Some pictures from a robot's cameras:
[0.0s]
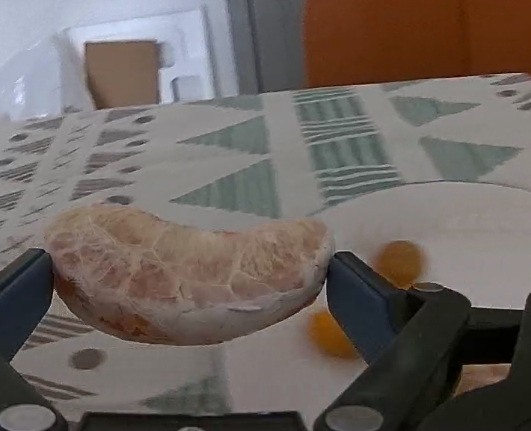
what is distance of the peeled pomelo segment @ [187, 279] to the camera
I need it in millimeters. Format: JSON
{"estimate_mm": 128}

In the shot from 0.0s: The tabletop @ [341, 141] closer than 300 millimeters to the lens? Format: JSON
{"estimate": false}

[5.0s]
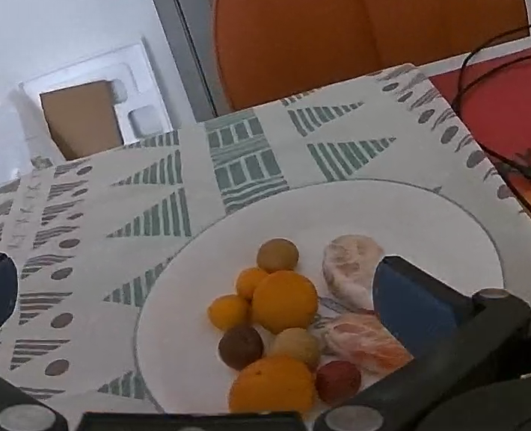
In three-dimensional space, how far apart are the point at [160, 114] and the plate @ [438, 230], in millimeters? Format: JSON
{"estimate_mm": 1560}

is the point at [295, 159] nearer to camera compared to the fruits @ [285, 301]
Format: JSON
{"estimate": false}

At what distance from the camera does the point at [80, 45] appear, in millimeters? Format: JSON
{"estimate_mm": 1659}

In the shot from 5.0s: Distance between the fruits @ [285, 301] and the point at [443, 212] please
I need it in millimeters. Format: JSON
{"estimate_mm": 109}

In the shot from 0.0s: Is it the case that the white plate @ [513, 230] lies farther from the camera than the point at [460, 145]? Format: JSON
{"estimate": false}

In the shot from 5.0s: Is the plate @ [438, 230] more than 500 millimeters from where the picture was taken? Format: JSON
{"estimate": false}

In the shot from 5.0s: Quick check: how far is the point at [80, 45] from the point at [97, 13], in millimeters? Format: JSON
{"estimate_mm": 125}

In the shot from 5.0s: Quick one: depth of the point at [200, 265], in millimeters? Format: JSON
{"estimate_mm": 358}

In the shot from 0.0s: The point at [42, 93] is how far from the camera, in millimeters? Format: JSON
{"estimate_mm": 1528}

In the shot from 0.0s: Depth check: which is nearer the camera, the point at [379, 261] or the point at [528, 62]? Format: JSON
{"estimate": "point at [379, 261]"}

